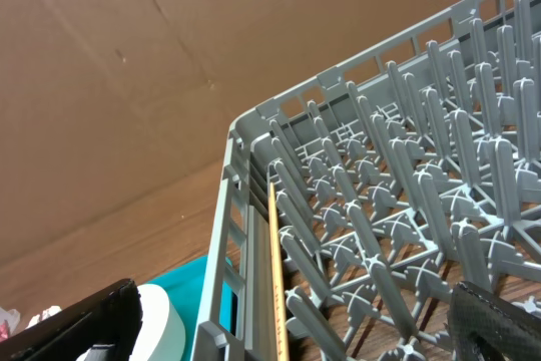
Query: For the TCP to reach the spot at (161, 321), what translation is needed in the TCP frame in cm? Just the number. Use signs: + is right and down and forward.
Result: -11.9, 16.6, 13.8
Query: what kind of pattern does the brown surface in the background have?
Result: wood grain
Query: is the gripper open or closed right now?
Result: it's open
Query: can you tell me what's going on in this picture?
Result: a gripper with dark fingers is over a grey dish rack with rows of prongs and a thin wooden stick inside, with a white round object and something teal beside it on a wooden surface.
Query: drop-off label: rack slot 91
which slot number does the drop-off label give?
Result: slot 91
